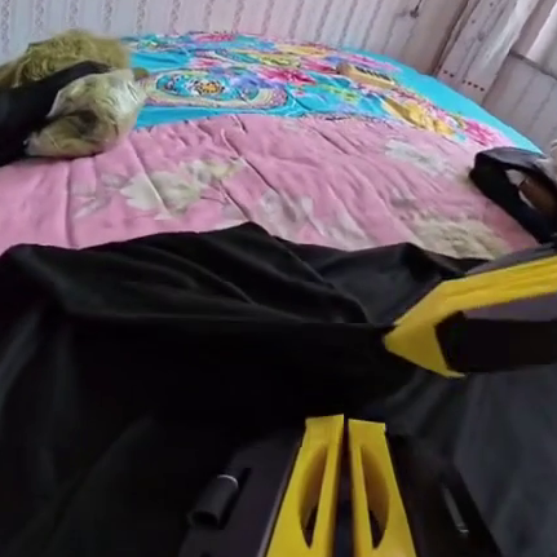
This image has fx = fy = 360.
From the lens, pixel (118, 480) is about 0.17 m away.
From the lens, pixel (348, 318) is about 0.29 m away.
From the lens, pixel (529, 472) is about 0.21 m away.
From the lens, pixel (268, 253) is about 0.32 m away.
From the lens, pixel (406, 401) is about 0.25 m away.
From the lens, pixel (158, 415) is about 0.20 m away.
